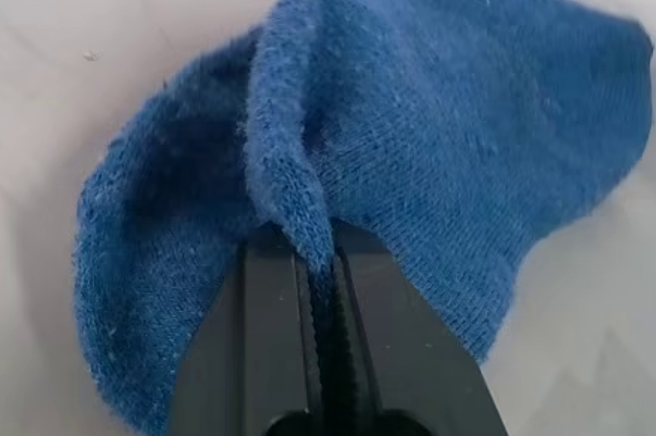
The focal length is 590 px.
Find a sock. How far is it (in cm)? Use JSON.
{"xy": [368, 179], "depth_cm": 10.5}
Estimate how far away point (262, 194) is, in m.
0.086
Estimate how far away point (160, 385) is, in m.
0.093
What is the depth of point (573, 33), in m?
0.167
